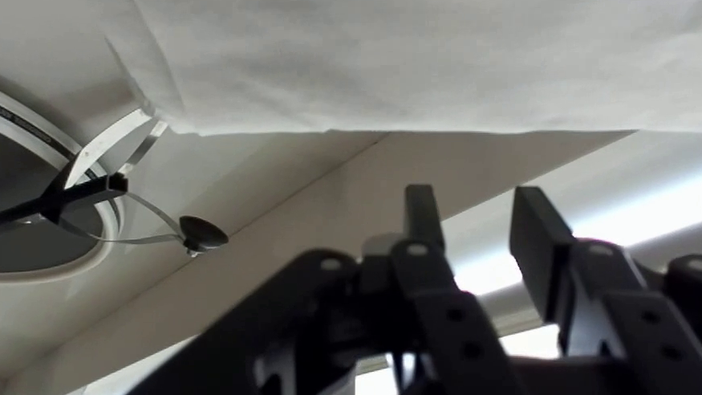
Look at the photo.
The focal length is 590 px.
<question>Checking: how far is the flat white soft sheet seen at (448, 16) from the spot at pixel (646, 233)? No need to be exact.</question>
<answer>roughly 32cm</answer>
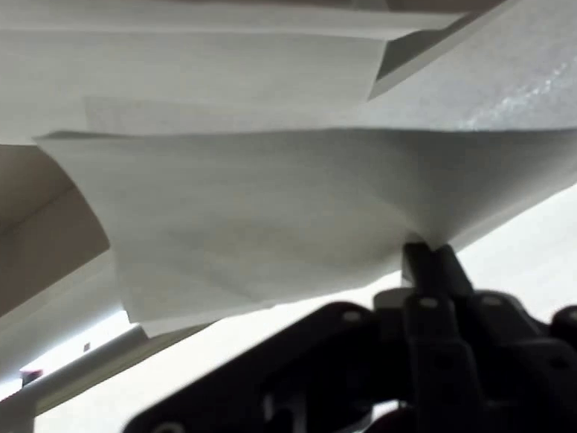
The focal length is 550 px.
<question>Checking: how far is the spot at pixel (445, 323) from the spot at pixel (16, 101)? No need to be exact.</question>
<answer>roughly 21cm</answer>
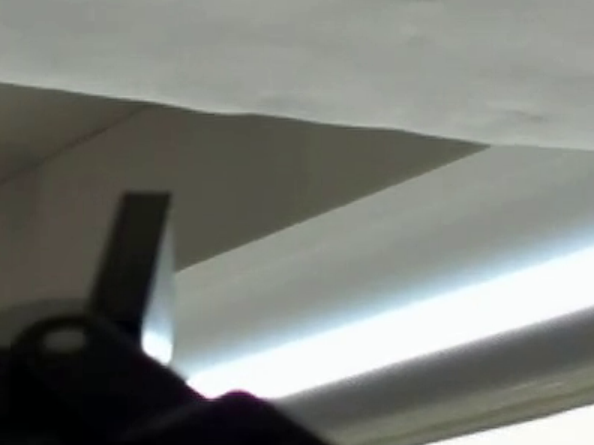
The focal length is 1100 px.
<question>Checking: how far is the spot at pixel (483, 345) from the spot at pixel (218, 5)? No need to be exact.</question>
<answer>roughly 29cm</answer>
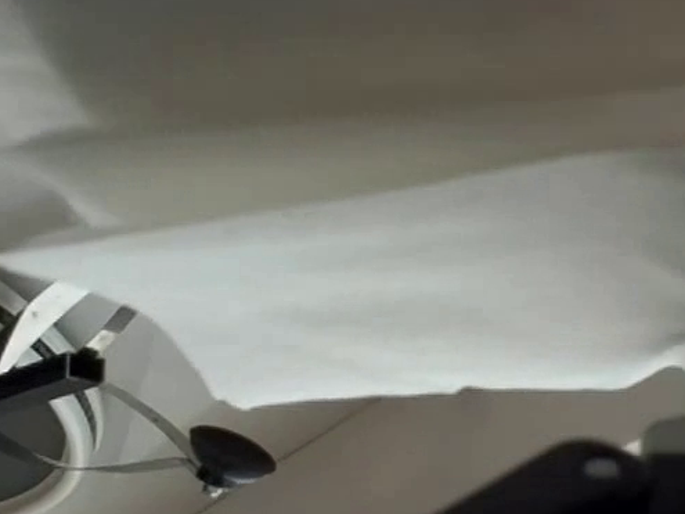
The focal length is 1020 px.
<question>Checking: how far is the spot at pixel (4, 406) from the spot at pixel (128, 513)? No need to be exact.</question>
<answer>roughly 30cm</answer>
